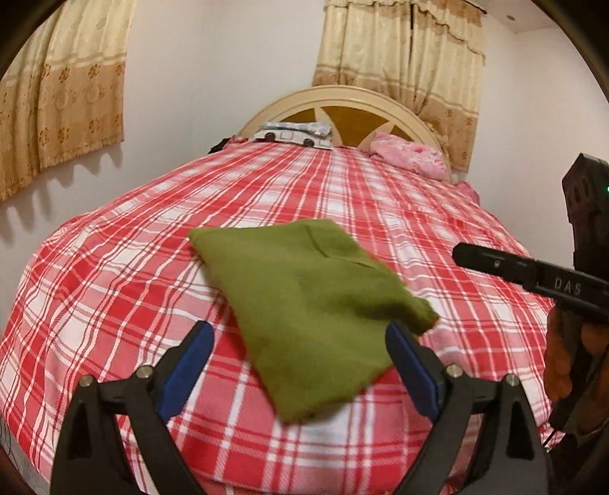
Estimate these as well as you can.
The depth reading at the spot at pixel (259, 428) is 15.8 cm.
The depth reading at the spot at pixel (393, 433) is 15.7 cm.
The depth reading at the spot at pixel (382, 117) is 151.7 cm.
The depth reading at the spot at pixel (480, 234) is 57.6 cm.
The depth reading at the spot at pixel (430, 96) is 134.3 cm.
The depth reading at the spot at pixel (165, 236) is 36.0 cm.
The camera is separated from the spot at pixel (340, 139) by 168.8 cm.
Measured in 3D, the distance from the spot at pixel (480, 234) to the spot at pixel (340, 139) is 145.0 cm.
